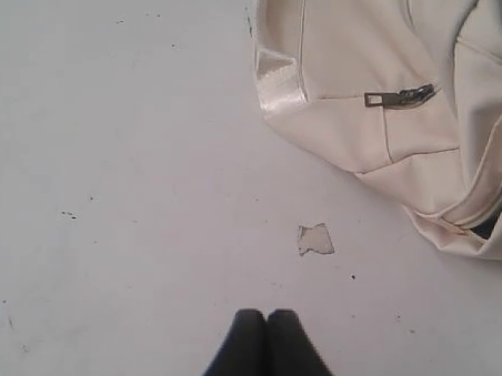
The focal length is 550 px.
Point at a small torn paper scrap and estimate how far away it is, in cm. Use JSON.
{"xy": [317, 241], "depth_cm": 32.1}
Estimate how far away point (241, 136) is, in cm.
36.9
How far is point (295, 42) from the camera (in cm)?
37.2
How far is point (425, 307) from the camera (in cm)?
30.1
